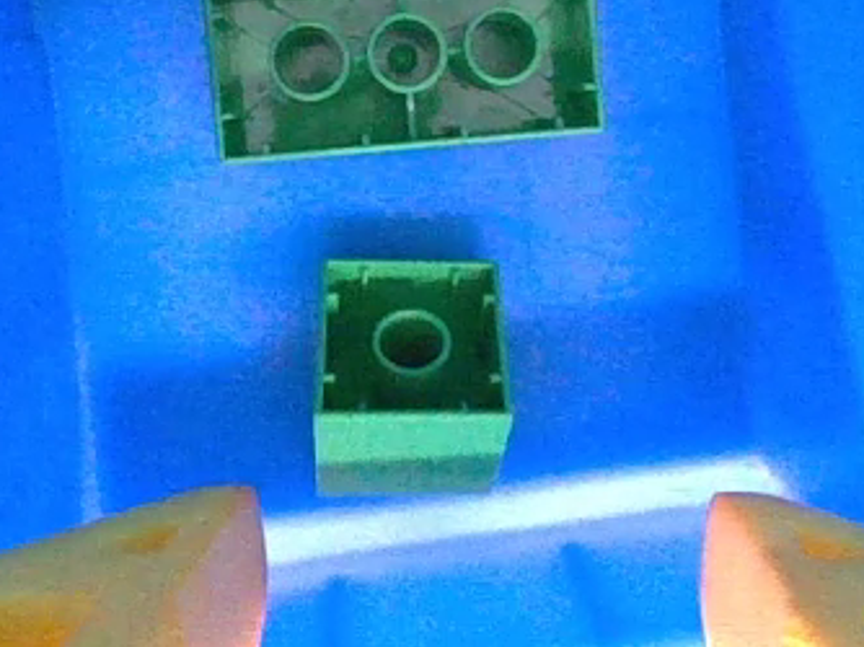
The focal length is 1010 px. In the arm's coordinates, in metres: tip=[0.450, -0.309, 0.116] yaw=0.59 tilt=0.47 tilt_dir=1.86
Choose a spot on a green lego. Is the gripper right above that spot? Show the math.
Green lego: at (412, 415)
Where the gripper would land: (420, 375)
Gap right in the picture: about -0.001 m
Gap up in the picture: about -0.005 m
Picture right, in the arm's axes = (cos(yaw), sin(yaw)) = (cos(0.59), sin(0.59)) = (0.831, 0.556)
Picture up, in the arm's axes = (-sin(yaw), cos(yaw)) = (-0.556, 0.831)
Move = gap right * picture right + gap up * picture up = -0.001 * (0.831, 0.556) + (-0.005) * (-0.556, 0.831) = (0.002, -0.005) m
Goal = tip + move = (0.450, -0.309) + (0.002, -0.005) = (0.452, -0.314) m
Length of the move = sqrt(0.002^2 + (-0.005)^2) = 0.005 m
Lined up (within 0.02 m)? 0.005 < 0.02, so yes
